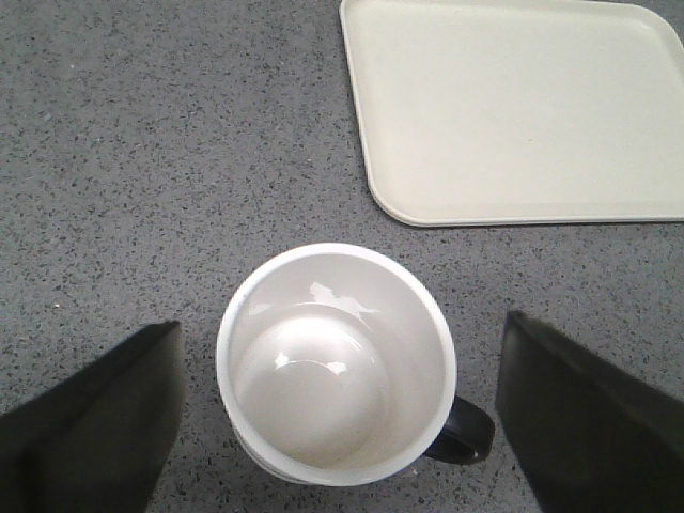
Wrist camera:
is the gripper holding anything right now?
no, its fingers are open on either side of the mug and don't seem to be gripping anything.

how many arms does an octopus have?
an octopus has eight arms.

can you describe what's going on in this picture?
an empty mug with a white inside and a dark handle is seen from above. behind it there's a flat, empty cream-coloured tray with rounded corners. two blurry dark gripper fingers come in from the lower left and right, on either side of the mug.

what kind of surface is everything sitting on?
a dark grey speckled surface

Measure how far the plate @ <513, 108> and the mug @ <335, 366> are from each other. Report lengths in inches.
9.6 inches

what's the real distance the spot at pixel <235, 19> to the spot at pixel <563, 351>
Report lengths in inches.
14.5 inches

